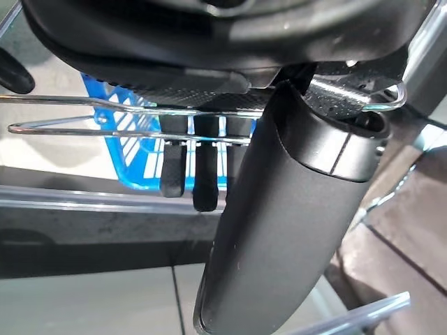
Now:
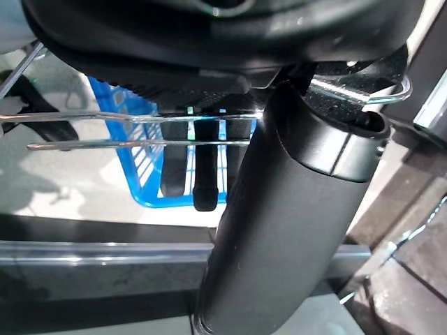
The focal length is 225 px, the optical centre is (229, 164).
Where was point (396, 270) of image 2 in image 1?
[365, 233]
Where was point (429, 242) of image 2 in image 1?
[396, 207]
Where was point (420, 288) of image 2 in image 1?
[385, 249]
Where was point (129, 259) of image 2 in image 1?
[111, 208]
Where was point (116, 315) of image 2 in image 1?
[101, 262]
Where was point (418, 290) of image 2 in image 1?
[383, 251]
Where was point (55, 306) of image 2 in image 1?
[42, 249]
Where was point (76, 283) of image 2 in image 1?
[61, 227]
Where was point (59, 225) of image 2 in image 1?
[43, 177]
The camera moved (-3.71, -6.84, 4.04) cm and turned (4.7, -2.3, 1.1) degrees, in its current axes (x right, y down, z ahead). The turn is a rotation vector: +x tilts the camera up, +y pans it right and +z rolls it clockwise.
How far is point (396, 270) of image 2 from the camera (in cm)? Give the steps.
Same point in image 1: (365, 233)
Lens distortion: small
Without the rotation = (365, 233) rotated by (-4.7, 2.3, -1.1) degrees = (383, 253)
Disparity in y = 253 - 270 = -17 px
Pixels from centre = 253 - 164 = 89 px
Depth = (focal length * move down - pixels from centre * move ahead) / disparity = (225 * (-6.84) - 89 * 4.04) / (-17) = (-1539 - 359.56) / (-17) = -1898.56 / (-17) = 111.7 cm
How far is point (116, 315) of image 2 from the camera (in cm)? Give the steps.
Same point in image 1: (101, 262)
Lens distortion: small
Without the rotation = (101, 262) rotated by (-4.7, 2.3, -1.1) degrees = (110, 285)
Disparity in y = 285 - 315 = -30 px
Pixels from centre = 285 - 164 = 121 px
Depth = (focal length * move down - pixels from centre * move ahead) / disparity = (225 * (-6.84) - 121 * 4.04) / (-30) = (-1539 - 488.84) / (-30) = -2027.84 / (-30) = 67.6 cm
